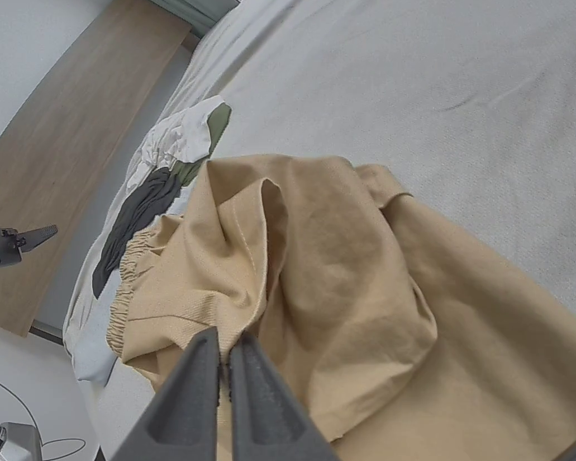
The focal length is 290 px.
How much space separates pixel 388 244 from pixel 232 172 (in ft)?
0.289

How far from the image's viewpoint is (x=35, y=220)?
72.0 cm

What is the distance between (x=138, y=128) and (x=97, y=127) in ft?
0.587

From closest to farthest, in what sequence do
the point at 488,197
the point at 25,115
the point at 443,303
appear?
the point at 443,303
the point at 488,197
the point at 25,115

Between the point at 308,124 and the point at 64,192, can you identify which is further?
the point at 64,192

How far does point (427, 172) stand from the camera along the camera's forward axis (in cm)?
19.4

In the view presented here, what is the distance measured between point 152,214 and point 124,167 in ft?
2.098

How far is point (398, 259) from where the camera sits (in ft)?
0.425

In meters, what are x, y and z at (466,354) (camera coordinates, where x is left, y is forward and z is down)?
(-0.088, 0.131, 0.061)

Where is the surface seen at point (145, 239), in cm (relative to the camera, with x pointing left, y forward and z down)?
(14.8, 28.2, 1.3)

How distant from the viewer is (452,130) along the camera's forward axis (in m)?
0.188

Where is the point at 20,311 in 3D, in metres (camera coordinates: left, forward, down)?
(0.823, 0.674, 0.302)

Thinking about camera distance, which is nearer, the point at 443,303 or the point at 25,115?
the point at 443,303

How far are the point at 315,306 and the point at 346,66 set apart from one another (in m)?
0.279

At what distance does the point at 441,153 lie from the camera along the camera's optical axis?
0.190m

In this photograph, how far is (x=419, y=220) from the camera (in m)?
0.144

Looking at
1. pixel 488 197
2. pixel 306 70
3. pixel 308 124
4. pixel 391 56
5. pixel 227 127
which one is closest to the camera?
pixel 488 197

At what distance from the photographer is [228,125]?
48.7 centimetres

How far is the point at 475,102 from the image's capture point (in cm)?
18.0

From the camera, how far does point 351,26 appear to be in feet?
1.052

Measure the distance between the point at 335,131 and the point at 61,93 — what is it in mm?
1064

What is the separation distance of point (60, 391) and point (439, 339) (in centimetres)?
121.9

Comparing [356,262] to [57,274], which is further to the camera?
[57,274]
